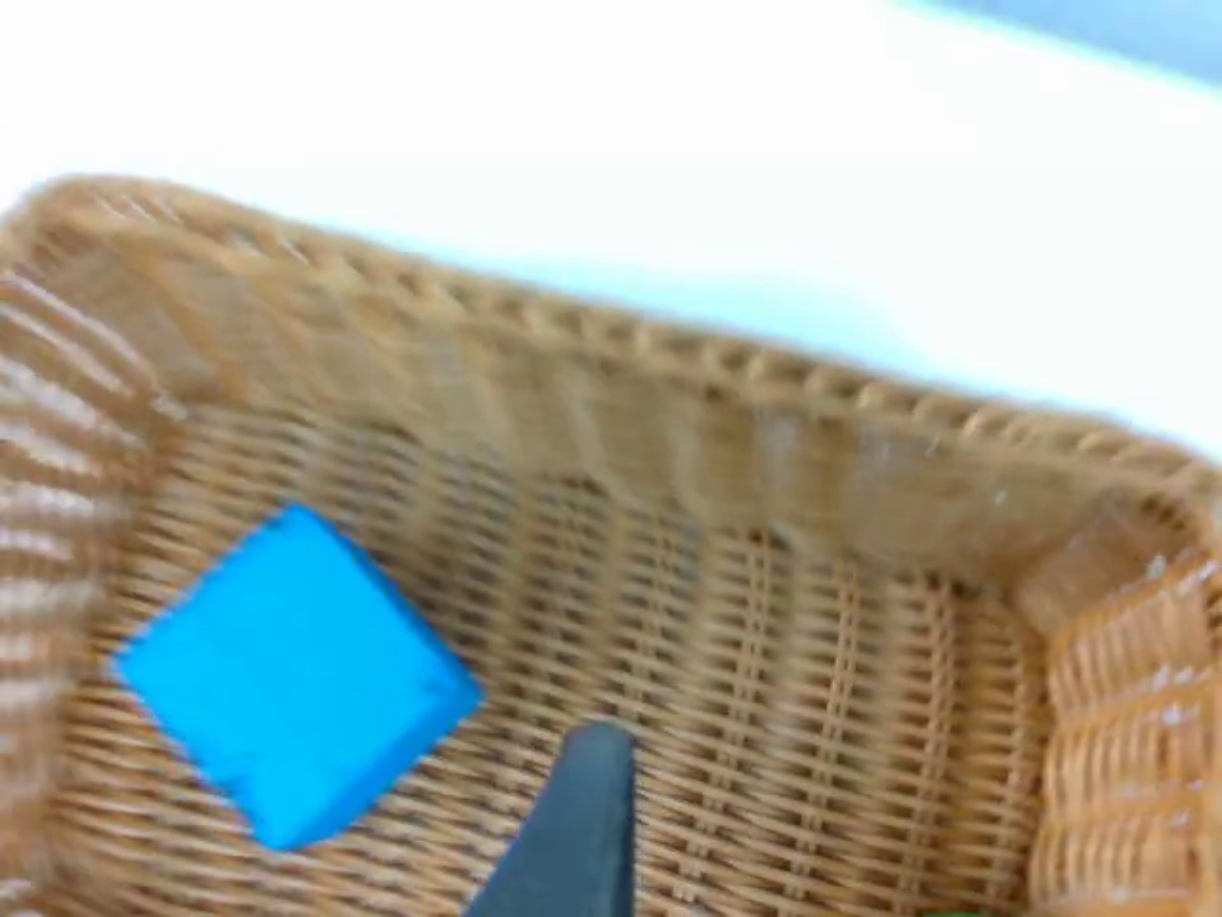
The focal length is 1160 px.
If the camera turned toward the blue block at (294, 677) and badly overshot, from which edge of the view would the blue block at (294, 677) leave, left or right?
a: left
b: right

b

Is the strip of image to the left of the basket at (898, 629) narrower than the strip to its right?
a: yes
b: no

b

